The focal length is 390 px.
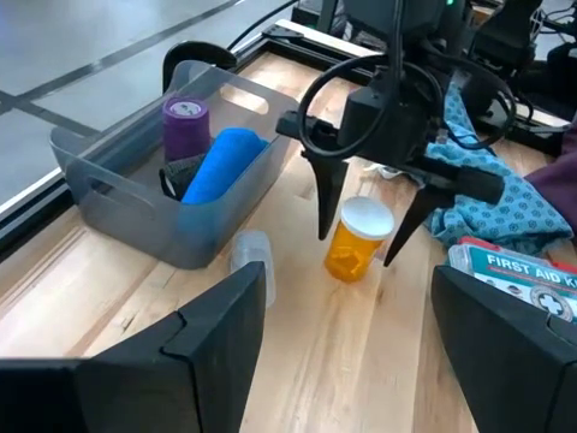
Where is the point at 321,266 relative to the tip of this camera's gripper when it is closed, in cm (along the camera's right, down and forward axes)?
(1.3, 2.5, 24.5)

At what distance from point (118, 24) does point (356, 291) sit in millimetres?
2736

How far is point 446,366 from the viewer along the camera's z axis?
0.302 metres

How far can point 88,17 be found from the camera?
2.496m

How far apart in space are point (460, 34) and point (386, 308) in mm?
222

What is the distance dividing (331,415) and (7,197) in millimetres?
1541

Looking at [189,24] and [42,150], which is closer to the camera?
[42,150]

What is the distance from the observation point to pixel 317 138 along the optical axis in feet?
1.015

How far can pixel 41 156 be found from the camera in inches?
62.54

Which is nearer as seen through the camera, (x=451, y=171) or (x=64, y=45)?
(x=451, y=171)

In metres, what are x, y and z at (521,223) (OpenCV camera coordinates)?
(0.243, 0.007, 0.389)

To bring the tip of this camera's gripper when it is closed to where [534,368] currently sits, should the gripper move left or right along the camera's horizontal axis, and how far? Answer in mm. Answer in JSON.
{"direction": "right", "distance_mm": 25}

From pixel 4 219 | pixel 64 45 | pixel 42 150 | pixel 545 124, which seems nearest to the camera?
pixel 4 219

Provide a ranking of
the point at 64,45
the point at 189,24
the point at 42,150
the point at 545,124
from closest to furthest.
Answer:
the point at 545,124 → the point at 42,150 → the point at 64,45 → the point at 189,24

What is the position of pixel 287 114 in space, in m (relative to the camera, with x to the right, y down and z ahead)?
(0.000, -0.084, 0.323)

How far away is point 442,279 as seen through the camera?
98mm

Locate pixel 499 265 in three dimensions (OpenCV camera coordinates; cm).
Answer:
(18.4, 4.2, 32.6)

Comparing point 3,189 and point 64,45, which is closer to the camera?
point 3,189

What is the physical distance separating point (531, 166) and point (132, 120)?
1.822 feet

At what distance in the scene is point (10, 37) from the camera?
2.147 metres

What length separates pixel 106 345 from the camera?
268mm

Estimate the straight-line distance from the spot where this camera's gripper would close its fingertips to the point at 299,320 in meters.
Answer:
0.211

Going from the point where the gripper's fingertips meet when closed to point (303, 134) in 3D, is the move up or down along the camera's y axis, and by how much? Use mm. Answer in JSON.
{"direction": "up", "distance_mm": 79}

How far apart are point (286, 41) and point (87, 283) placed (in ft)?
1.763

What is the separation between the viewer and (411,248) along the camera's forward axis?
39.3 centimetres

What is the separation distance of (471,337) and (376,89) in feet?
0.703

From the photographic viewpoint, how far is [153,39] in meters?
2.473
